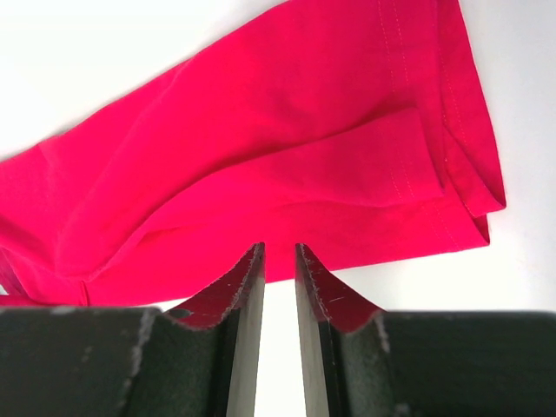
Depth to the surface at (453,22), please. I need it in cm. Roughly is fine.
16 cm
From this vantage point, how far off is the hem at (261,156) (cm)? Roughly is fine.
23 cm
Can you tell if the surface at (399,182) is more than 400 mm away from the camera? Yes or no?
No
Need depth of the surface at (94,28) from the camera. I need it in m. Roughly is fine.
0.25 m
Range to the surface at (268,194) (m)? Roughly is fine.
0.23 m
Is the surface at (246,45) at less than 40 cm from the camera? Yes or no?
Yes
